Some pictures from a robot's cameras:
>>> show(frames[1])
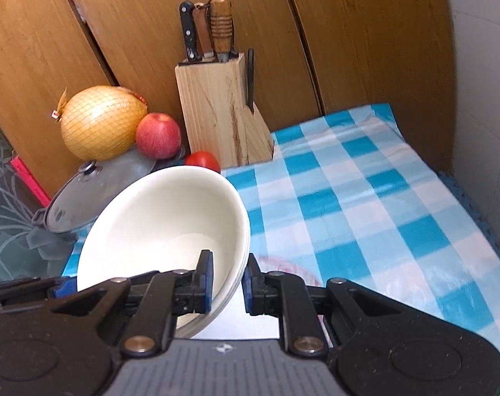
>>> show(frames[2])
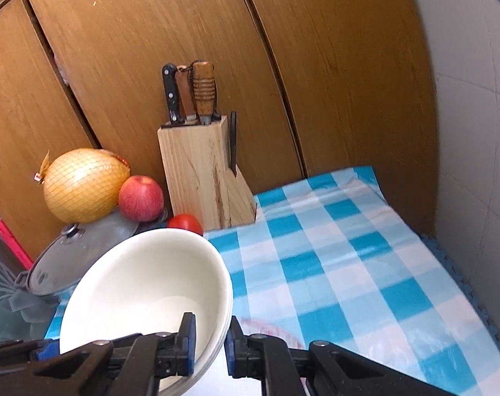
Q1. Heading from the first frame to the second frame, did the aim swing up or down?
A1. up

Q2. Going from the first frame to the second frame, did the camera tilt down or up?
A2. up

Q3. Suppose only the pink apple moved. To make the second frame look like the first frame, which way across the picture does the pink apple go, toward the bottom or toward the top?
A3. toward the top

